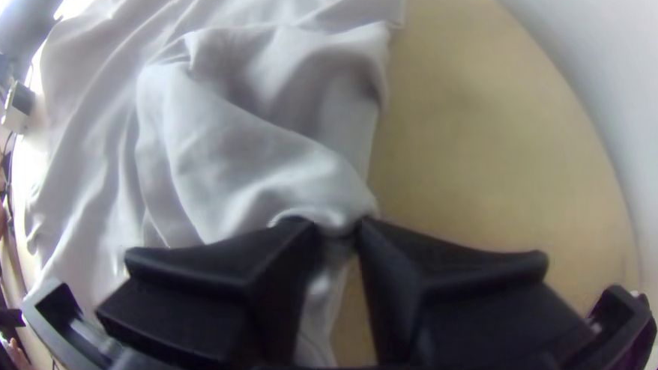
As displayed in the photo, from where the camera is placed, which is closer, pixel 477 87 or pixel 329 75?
pixel 329 75

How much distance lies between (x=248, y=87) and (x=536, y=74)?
0.784 ft

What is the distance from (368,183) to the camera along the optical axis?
0.150 m

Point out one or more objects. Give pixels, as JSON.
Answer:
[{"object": "t-shirt", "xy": [234, 155]}]

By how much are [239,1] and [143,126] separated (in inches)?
5.09

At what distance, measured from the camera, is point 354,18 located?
0.157 meters

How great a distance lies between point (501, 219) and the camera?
0.465 ft

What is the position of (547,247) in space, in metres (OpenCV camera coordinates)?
(0.159, 0.053, 0.135)

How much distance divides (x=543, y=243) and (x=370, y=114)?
159 mm

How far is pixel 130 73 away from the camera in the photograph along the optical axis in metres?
0.158

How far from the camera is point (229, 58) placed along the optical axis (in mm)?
137

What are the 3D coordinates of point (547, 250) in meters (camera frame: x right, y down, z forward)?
(0.159, 0.055, 0.135)

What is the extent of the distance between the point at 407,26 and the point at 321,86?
3.95 inches

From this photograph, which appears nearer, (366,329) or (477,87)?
(366,329)

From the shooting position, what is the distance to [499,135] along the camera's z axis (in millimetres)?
151

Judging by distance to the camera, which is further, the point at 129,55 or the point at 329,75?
the point at 129,55

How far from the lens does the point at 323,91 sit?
0.140 m

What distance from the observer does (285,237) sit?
0.075 metres
